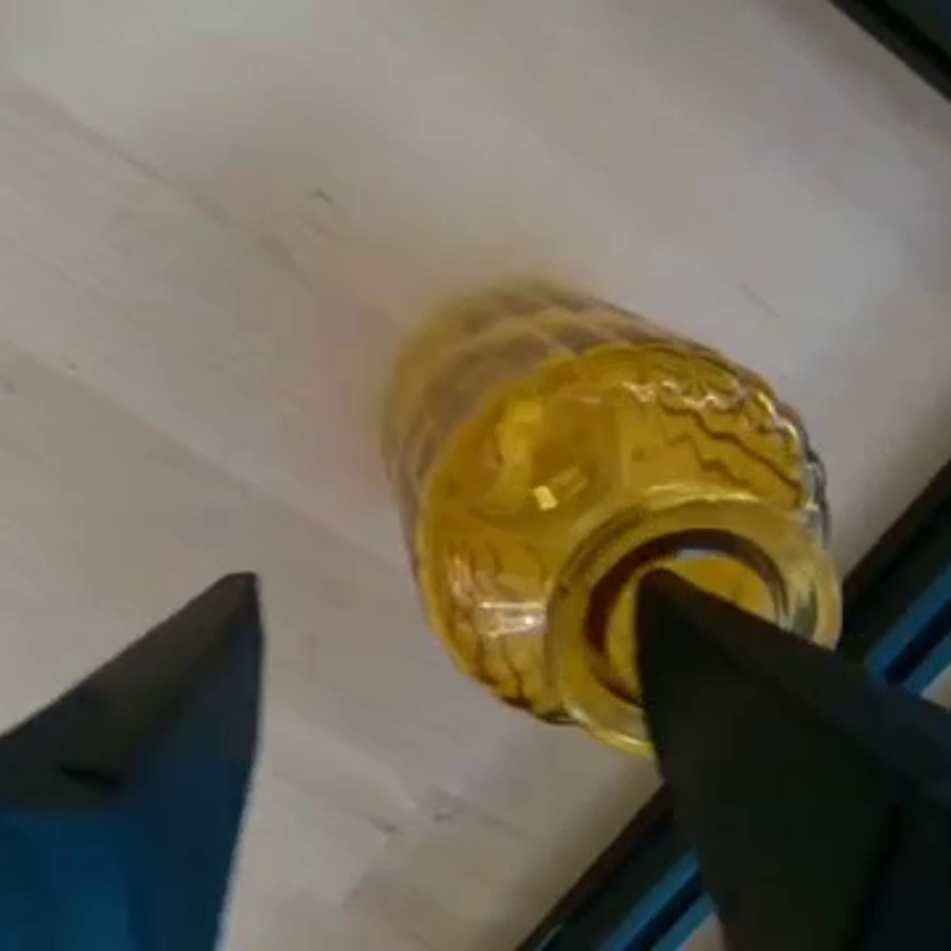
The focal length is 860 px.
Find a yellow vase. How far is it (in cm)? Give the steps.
Position in the image: (600, 458)
Edges: (415, 561), (811, 455)
Size in pixels = √((811 - 415)² + (561 - 455)²) = 410 px
Real size ≈ 5.5 cm
Depth = focal length · real size / size in pixels = 860 · 5.5 / 410 = 11.5 cm
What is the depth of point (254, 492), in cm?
18.9
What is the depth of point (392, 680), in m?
0.206
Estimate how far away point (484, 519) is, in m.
0.114
